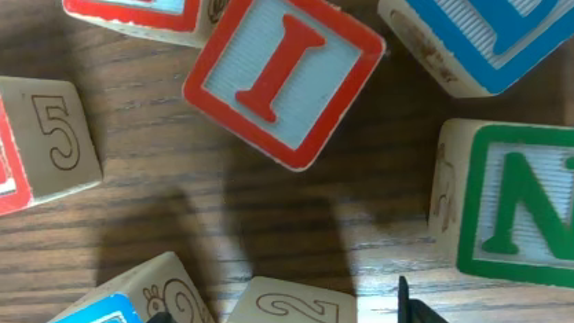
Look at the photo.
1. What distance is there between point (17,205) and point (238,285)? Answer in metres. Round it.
0.06 m
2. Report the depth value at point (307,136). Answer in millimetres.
The camera is 87 mm from point (307,136).
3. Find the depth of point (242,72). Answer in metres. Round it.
The depth is 0.09 m.
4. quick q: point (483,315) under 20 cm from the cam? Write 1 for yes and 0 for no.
1
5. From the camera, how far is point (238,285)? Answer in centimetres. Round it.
Point (238,285) sits about 13 cm away.
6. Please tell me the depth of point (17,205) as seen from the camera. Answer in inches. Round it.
Estimated at 4 in.
